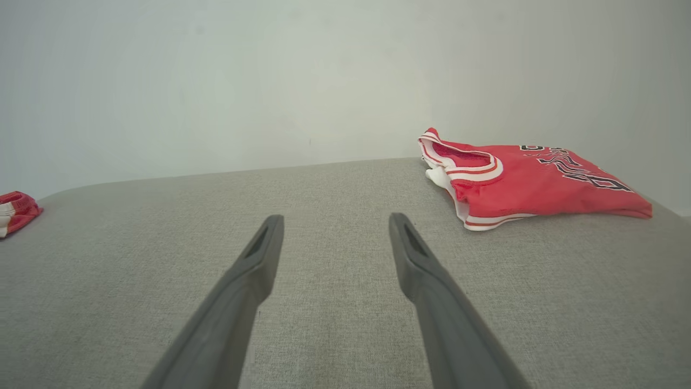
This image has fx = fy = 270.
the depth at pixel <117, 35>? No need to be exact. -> 52cm.
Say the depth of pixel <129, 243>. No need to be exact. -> Close to 29cm.
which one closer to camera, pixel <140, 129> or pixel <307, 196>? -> It looks like pixel <307, 196> is nearer.
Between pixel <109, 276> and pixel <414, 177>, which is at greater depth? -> It would be pixel <414, 177>.
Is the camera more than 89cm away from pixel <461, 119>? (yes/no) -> No.
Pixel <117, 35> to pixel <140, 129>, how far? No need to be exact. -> The distance is about 19cm.
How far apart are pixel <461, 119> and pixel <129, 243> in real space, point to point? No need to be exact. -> That's roughly 61cm.
